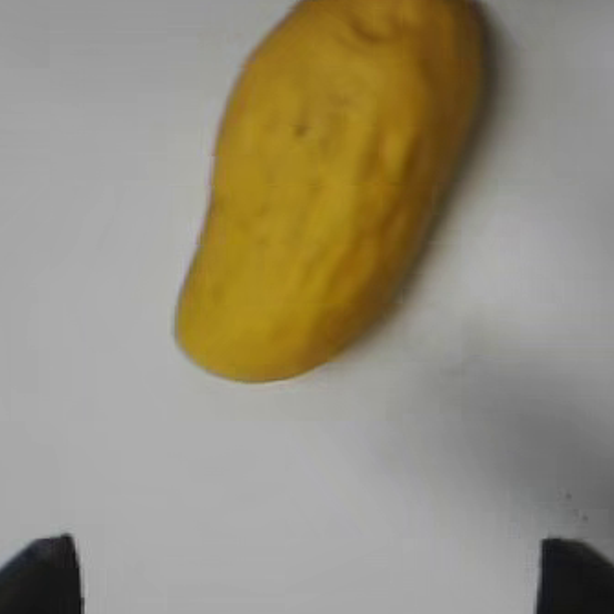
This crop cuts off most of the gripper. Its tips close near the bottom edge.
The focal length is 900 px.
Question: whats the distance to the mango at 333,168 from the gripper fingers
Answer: 5.5 inches from the fingertips.

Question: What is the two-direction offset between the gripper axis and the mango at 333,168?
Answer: Move 0.4 inches to the right and 1.4 inches up.

